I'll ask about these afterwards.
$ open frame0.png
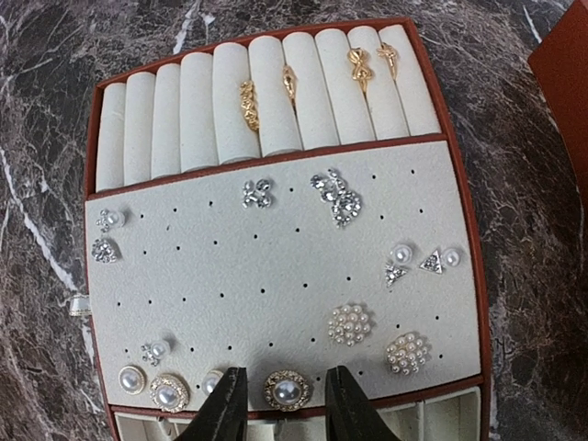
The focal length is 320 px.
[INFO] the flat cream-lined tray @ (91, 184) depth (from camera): 121 mm
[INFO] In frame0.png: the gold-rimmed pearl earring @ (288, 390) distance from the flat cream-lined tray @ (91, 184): 116 mm
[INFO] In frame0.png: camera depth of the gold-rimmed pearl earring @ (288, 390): 95 mm
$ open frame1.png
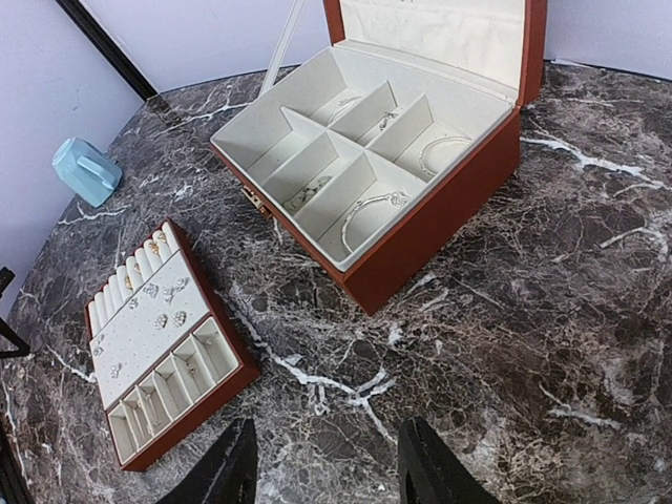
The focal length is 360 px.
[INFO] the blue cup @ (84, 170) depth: 473 mm
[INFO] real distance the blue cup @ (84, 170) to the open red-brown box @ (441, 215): 532 mm
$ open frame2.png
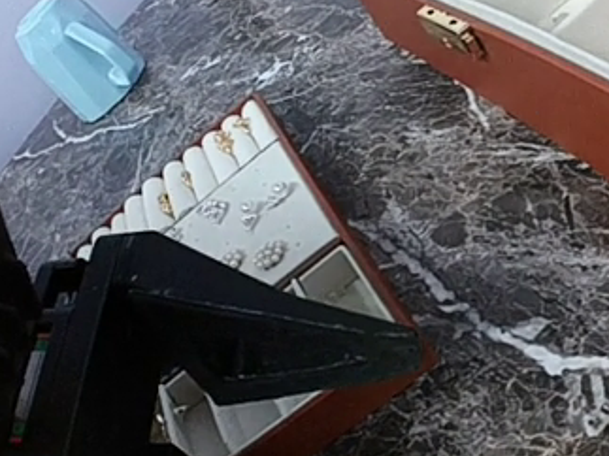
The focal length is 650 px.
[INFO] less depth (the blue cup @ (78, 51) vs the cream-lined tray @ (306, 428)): The cream-lined tray
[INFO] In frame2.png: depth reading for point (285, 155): 314 mm
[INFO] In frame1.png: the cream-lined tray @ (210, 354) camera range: 267 mm
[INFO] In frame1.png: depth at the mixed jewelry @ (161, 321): 288 mm
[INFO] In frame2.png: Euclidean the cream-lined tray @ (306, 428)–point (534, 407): 78 mm
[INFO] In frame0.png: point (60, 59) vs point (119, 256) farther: Point (60, 59)
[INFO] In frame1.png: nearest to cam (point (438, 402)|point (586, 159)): Point (438, 402)
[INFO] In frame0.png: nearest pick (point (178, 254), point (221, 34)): Point (178, 254)
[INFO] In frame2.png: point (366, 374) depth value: 171 mm
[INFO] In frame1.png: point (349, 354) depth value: 238 mm
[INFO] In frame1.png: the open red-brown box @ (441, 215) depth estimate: 224 mm
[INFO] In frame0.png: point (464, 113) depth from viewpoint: 128 mm
